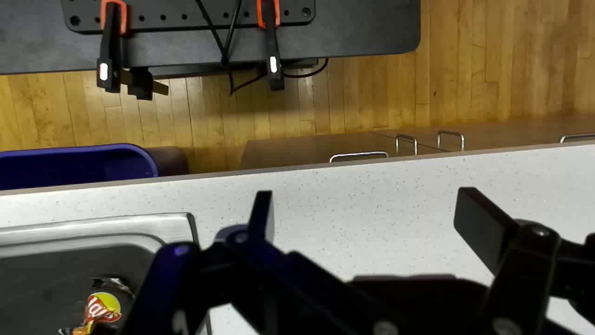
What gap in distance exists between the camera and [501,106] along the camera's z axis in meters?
1.44

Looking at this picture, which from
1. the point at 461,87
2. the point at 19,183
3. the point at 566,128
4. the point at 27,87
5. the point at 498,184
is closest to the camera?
the point at 498,184

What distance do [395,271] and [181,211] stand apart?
1.035 feet

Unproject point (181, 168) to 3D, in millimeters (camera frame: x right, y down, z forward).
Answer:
(-400, 17, 1139)

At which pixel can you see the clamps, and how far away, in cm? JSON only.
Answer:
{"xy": [110, 51], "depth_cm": 39.2}

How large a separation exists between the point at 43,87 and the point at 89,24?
1023 mm

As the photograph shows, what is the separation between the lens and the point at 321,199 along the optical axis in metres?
0.47

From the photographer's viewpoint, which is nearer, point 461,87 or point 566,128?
point 566,128

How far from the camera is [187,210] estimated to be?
0.45 meters

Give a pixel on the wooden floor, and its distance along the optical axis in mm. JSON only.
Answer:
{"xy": [372, 93], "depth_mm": 1345}

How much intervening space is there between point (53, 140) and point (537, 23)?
6.346 ft

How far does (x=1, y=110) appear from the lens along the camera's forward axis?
1193 millimetres

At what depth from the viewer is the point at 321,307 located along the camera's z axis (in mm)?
77

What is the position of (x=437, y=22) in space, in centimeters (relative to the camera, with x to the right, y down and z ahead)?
(53.5, -55.3, 133.0)

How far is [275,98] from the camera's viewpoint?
51.08 inches

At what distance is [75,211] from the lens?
0.43m

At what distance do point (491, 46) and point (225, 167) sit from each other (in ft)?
3.86

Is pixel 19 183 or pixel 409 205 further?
pixel 19 183

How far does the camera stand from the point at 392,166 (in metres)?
0.47
